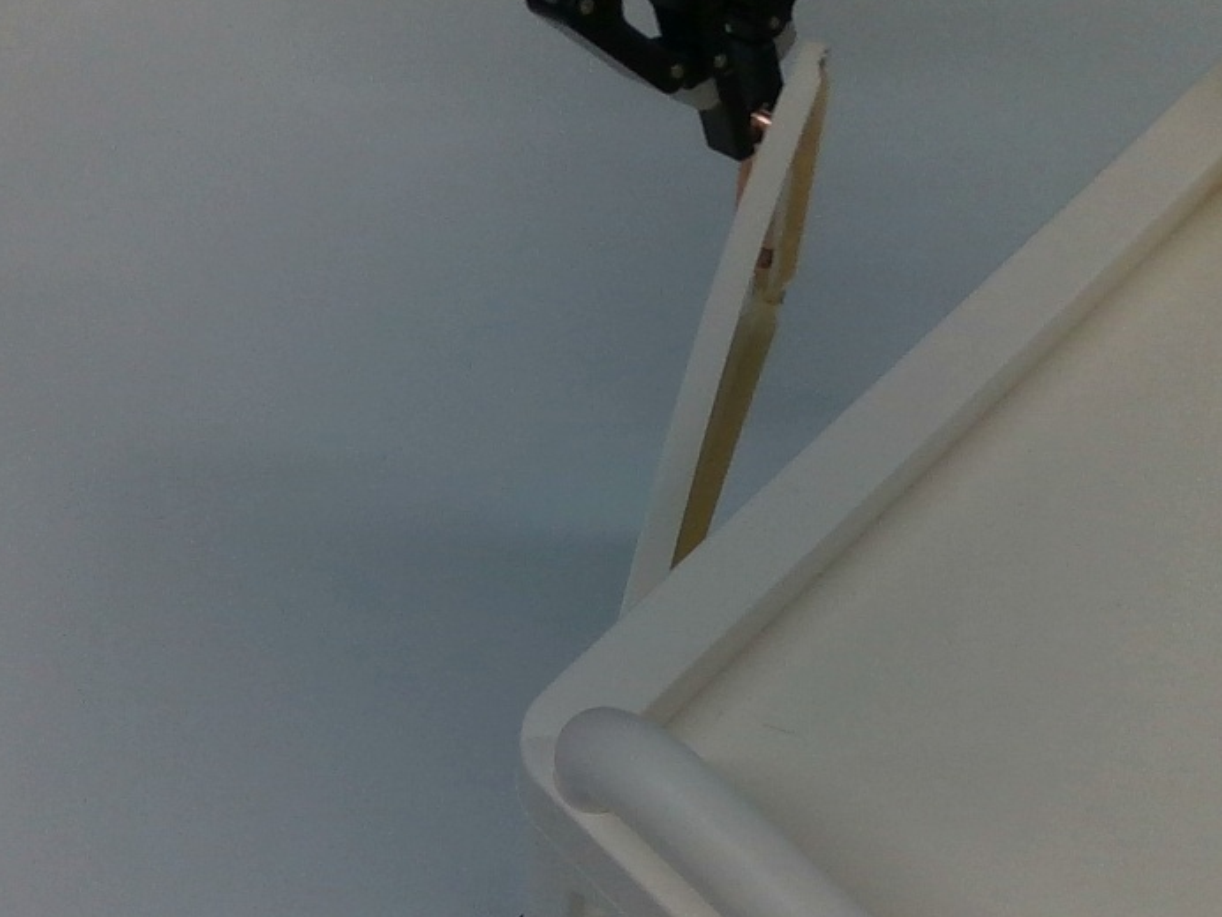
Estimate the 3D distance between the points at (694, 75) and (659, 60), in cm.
2.3
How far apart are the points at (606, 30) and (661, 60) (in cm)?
2.6
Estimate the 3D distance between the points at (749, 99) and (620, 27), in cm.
8.5
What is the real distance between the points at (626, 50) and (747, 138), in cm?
7.0
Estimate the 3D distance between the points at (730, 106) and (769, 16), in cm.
3.4
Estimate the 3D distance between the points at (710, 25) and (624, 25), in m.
0.037
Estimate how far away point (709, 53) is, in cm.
55.0
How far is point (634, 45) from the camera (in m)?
0.530
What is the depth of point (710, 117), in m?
0.573
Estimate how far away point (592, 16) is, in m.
0.516
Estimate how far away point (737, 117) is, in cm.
57.2
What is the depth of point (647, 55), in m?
0.536
